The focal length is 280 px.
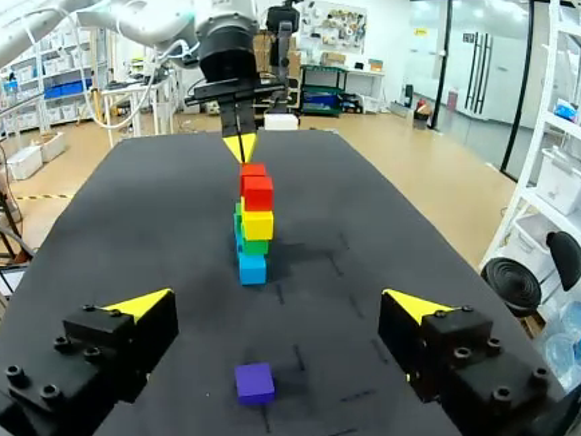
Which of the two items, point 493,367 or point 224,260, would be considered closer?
point 493,367

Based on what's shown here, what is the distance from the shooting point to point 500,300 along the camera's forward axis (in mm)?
314

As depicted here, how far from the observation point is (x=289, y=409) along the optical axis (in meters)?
0.213

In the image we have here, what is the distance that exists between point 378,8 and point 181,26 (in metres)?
4.835

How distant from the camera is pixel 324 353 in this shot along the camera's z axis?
26.5 centimetres

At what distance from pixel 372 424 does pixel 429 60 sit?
4979mm

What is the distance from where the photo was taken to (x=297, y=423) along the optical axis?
202mm

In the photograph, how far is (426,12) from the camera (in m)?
3.383

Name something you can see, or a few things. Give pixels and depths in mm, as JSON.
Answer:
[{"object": "table", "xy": [134, 218], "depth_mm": 428}]

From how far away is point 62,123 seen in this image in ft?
10.939

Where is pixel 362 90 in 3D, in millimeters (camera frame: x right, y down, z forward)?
(1214, -2137, 4317)

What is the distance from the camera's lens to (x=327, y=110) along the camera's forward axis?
3.884 meters

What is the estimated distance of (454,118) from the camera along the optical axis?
3.551 meters

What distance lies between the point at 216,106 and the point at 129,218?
11.369 feet

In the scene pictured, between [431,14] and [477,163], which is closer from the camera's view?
[477,163]

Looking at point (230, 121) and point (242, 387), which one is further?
point (230, 121)

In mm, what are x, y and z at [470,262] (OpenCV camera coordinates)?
(1113, 299, 1490)

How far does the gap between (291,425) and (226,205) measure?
368 millimetres
